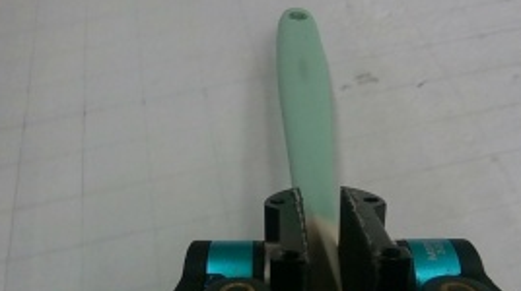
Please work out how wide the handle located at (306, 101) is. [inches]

0.7 in

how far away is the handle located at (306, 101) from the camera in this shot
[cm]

15.6 cm

